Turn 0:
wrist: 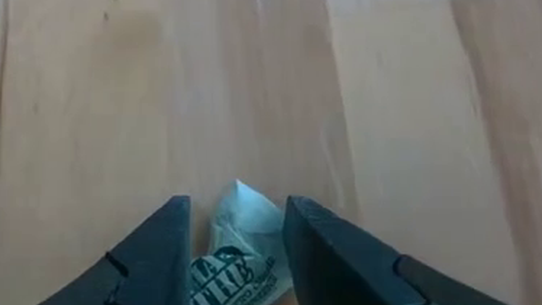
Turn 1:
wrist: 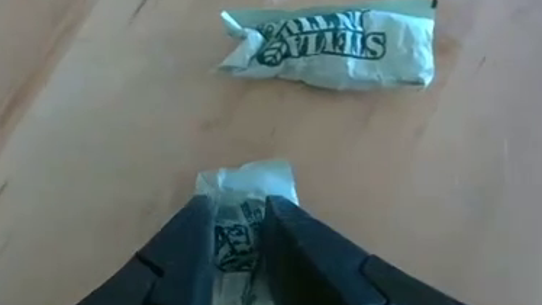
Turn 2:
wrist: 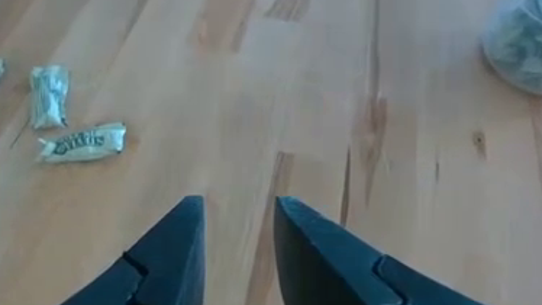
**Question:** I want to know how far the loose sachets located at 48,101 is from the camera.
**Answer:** 29.3 centimetres

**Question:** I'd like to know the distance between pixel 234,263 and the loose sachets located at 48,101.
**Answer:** 16.0 centimetres

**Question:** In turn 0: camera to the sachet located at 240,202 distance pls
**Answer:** 9.8 centimetres

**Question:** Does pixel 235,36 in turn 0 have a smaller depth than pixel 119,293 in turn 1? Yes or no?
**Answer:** no

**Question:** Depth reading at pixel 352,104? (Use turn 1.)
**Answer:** 12.0 centimetres

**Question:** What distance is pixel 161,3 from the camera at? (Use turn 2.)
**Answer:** 37.8 centimetres

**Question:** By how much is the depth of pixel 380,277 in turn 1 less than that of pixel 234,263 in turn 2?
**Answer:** 18.7 centimetres

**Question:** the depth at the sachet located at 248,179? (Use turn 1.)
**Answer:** 10.8 centimetres

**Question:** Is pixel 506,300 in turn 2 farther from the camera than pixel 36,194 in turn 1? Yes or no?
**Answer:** yes

